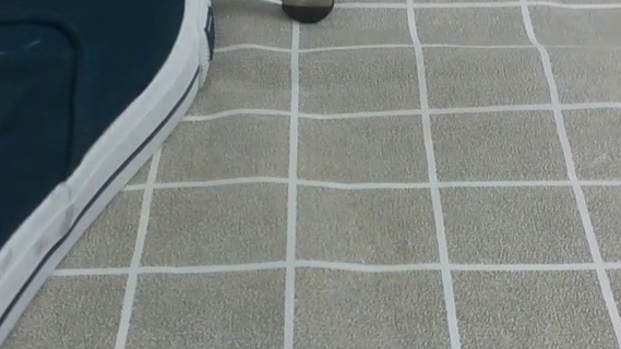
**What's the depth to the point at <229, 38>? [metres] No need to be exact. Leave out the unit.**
0.40

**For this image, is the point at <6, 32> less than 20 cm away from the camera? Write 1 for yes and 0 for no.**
0

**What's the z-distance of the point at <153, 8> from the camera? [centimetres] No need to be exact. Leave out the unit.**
35

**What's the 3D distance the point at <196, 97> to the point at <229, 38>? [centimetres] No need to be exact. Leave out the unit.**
4

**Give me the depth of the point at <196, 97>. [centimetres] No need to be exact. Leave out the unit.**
37

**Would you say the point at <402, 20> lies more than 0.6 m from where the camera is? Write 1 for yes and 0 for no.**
0

